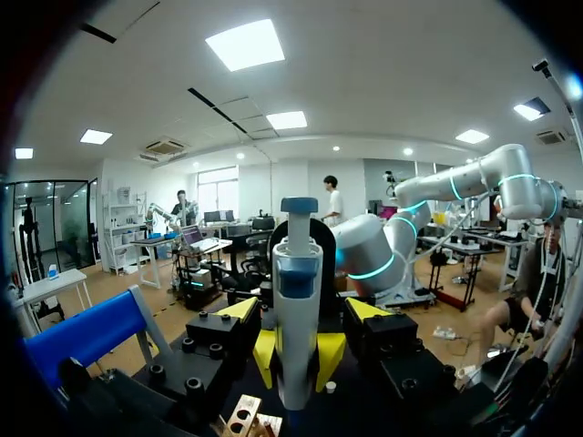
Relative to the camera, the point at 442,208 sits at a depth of 4.773m.
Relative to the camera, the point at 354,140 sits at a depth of 3.648m.
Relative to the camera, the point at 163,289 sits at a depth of 2.320m.
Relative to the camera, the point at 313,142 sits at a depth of 3.806m.
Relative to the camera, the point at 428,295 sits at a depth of 1.881m.
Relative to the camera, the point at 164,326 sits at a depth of 1.461m.
